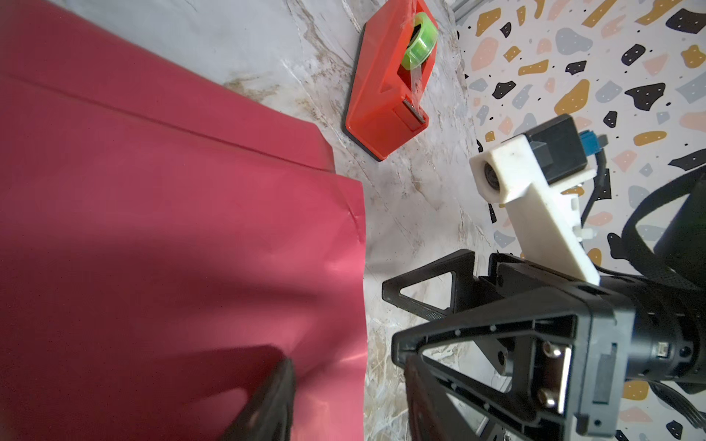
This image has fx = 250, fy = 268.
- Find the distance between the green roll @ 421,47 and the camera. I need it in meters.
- 0.238 m
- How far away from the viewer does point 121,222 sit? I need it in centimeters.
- 6.7 cm
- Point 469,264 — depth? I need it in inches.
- 7.9 in
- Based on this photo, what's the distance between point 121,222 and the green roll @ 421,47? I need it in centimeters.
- 27.1 cm
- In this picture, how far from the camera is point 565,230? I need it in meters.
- 0.133 m
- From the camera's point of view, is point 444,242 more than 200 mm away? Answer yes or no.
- yes
